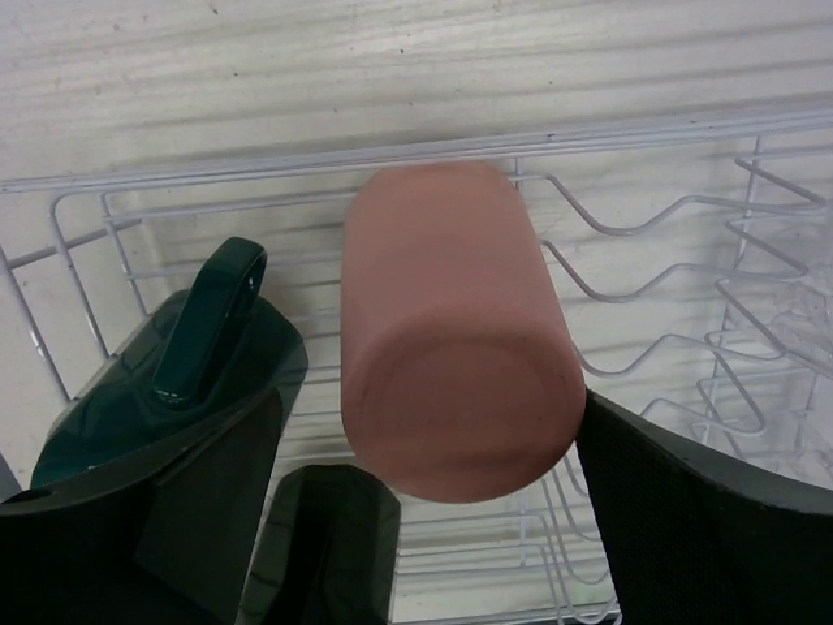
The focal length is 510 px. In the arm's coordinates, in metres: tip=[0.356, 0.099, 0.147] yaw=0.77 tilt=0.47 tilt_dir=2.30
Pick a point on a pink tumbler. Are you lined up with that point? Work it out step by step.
Pink tumbler: pixel (464, 383)
Going straight down, the gripper lands at: (422, 382)
Offset right in the picture ≈ 0.010 m
Offset up in the picture ≈ 0.014 m
Picture right, in the arm's axes = (cos(yaw), sin(yaw)) = (cos(0.77), sin(0.77)) = (0.718, 0.696)
Picture up, in the arm's axes = (-sin(yaw), cos(yaw)) = (-0.696, 0.718)
Move = offset right * picture right + offset up * picture up = 0.010 * (0.718, 0.696) + 0.014 * (-0.696, 0.718) = (-0.003, 0.017) m
New position = tip + move = (0.356, 0.099) + (-0.003, 0.017) = (0.353, 0.116) m
Distance to move = sqrt((-0.003)^2 + 0.017^2) = 0.017 m
Lined up (within 0.02 m)? 0.017 < 0.02, so yes
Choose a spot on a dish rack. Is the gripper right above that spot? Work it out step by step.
Dish rack: pixel (695, 296)
Going straight down, the gripper lands at: (422, 382)
Offset right in the picture ≈ 0.156 m
Offset up in the picture ≈ -0.026 m, ignoring height (the point only appears above the landing spot because of the viewpoint)
Picture right, in the arm's axes = (cos(yaw), sin(yaw)) = (cos(0.77), sin(0.77)) = (0.718, 0.696)
Picture up, in the arm's axes = (-sin(yaw), cos(yaw)) = (-0.696, 0.718)
Move = offset right * picture right + offset up * picture up = 0.156 * (0.718, 0.696) + (-0.026) * (-0.696, 0.718) = (0.130, 0.090) m
New position = tip + move = (0.356, 0.099) + (0.130, 0.090) = (0.486, 0.189) m
Distance to move = sqrt(0.130^2 + 0.090^2) = 0.158 m
Lined up (within 0.02 m)? 0.158 >= 0.02, so no
